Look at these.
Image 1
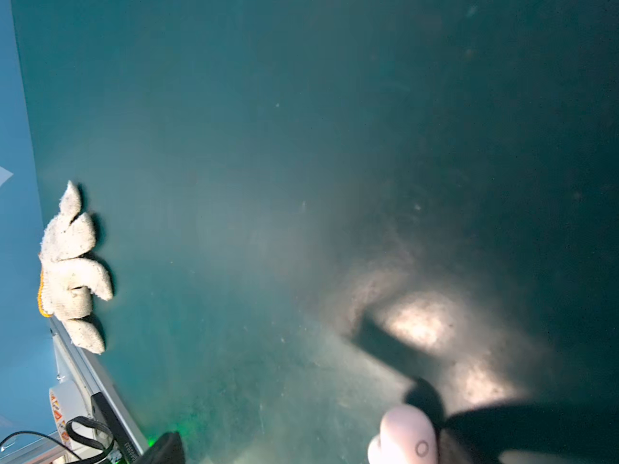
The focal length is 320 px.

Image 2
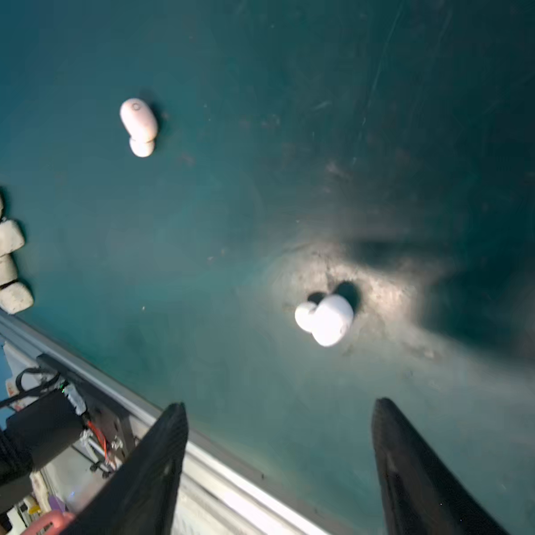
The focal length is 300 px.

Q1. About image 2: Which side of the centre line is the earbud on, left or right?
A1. Left

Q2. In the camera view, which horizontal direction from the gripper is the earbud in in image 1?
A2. Right

